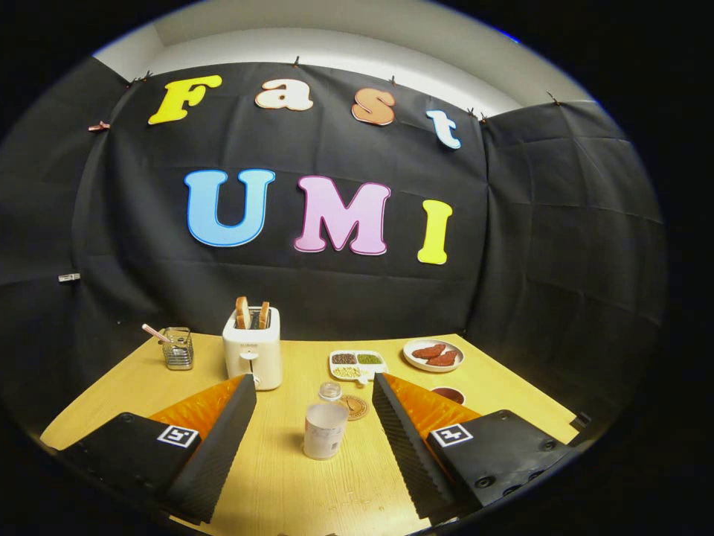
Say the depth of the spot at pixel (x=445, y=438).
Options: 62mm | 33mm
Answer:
62mm
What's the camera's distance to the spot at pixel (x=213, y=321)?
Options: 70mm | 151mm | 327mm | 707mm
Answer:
707mm
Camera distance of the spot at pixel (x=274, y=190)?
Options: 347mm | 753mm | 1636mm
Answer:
753mm
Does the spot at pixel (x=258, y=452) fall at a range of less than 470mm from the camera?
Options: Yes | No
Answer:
Yes
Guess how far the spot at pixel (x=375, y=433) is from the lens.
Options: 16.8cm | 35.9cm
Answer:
35.9cm
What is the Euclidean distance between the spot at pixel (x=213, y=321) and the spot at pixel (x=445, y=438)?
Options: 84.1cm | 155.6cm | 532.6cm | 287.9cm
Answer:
84.1cm
